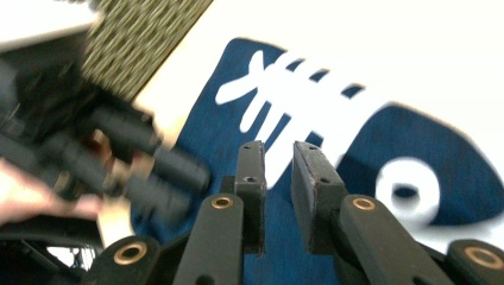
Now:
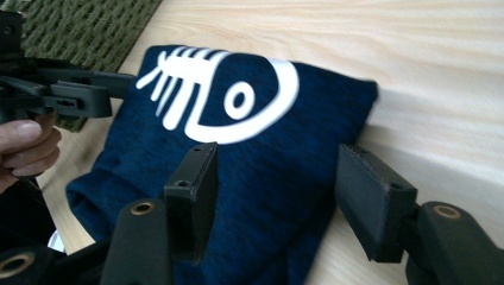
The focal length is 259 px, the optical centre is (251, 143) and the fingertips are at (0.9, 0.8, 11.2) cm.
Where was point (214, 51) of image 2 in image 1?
[359, 87]
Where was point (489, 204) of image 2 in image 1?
out of view
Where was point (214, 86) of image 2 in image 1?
[356, 147]
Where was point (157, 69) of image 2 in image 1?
[249, 81]
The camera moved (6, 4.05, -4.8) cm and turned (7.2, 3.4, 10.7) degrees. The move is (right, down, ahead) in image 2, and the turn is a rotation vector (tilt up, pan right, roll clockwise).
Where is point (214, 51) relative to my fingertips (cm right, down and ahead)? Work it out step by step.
Same point in image 1: (359, 87)
Lens distortion: small
With the camera's turn undone = (359, 87) rotated by (-7.2, -3.4, -10.7) degrees = (331, 104)
Shift in x = 331 - 214 = 117 px
Pixels from centre = 331 - 251 = 80 px
Depth = (focal length * move right - pixels from centre * move ahead) / shift = (259 * 6 - 80 * (-4.8)) / 117 = (1554 - (-384)) / 117 = 1938 / 117 = 16.6 cm
Right of the camera = (x - centre x) * depth / focal length = (214 - 251) * 16.6 / 259 = -2.4 cm
Down from the camera = (y - centre y) * depth / focal length = (51 - 143) * 16.6 / 259 = -5.9 cm
Offset = (right, down, depth) - fingertips = (-2.4, -5.9, 16.6) - (0.9, 0.8, 11.2) = (-3.3, -6.7, 5.4) cm
Would closing now pinch that exact spot? no
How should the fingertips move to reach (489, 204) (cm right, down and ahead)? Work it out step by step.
Same point in image 1: out of view, so can't triangulate
Depth: about 10.1 cm
Right of the camera = (x - centre x) * depth / focal length = (489 - 251) * 10.1 / 259 = 9.3 cm
Down from the camera = (y - centre y) * depth / focal length = (204 - 143) * 10.1 / 259 = 2.4 cm
Offset = (right, down, depth) - fingertips = (9.3, 2.4, 10.1) - (0.9, 0.8, 11.2) = (8.4, 1.6, -1.1) cm
Would closing now pinch that exact spot? no
